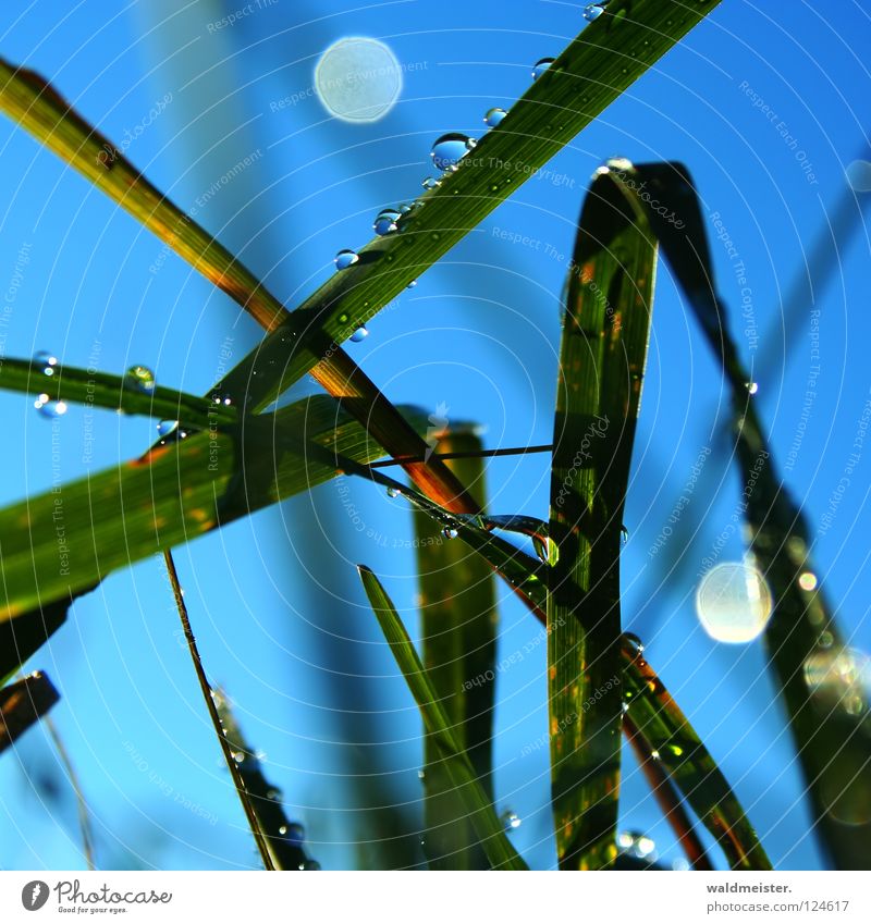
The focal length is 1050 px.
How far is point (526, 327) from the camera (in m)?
0.08
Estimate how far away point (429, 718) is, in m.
0.08
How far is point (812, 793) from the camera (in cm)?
7.9
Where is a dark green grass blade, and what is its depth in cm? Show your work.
Location: (597, 512)
Endpoints: (575, 865), (613, 174)
Span in the image = √((613 − 575)² + (865 − 174)²) = 692 px
Physical span ≈ 5.0 cm
Depth = focal length × physical span / span in the image = 1050 × 5.0 / 692 = 7.6 cm
